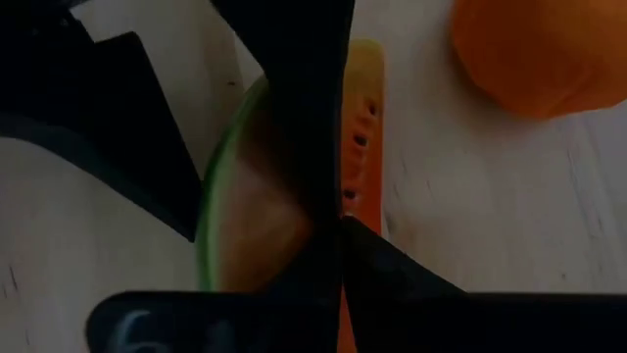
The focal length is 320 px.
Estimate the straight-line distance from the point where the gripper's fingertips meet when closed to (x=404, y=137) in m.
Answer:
0.05

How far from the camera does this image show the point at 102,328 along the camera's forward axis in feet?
0.11

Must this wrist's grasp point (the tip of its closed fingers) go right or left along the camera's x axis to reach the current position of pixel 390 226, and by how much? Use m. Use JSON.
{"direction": "right", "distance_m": 0.021}

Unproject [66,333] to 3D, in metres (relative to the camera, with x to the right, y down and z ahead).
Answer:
(-0.102, 0.063, 0.129)

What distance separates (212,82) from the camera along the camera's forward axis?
0.14m

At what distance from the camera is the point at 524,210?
0.13 m

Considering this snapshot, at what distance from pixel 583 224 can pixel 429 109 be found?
81 mm

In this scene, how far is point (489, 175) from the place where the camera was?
5.33 inches

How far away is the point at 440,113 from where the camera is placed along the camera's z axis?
0.455ft

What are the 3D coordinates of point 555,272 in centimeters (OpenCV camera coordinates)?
(10.0, 3.9, 13.1)

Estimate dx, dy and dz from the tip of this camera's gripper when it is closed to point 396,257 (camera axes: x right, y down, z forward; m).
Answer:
(0.009, -0.001, -0.035)

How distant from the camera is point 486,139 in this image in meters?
0.14

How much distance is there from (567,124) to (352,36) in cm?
10.3

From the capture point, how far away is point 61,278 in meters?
0.13

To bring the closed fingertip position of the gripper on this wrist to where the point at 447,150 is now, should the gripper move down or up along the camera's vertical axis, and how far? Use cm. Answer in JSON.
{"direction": "up", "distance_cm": 3.1}

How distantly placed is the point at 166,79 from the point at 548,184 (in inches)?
6.82

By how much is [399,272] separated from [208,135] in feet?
0.34

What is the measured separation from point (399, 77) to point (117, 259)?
144mm

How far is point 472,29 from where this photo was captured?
0.431 ft

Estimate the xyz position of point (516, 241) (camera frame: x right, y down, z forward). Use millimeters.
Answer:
(85, 26, 132)

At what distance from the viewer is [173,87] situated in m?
0.14

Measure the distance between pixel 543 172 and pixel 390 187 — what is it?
2.63 inches
